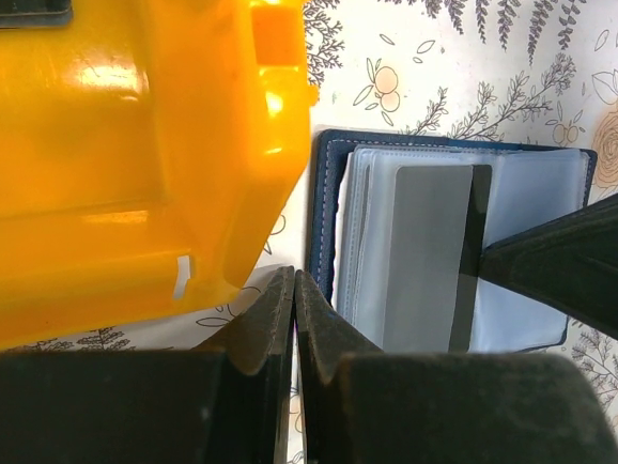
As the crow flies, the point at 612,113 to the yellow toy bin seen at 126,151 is 9.3 inches.
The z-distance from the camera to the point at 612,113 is 8.6 inches.
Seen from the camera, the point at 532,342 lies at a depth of 8.7 inches.
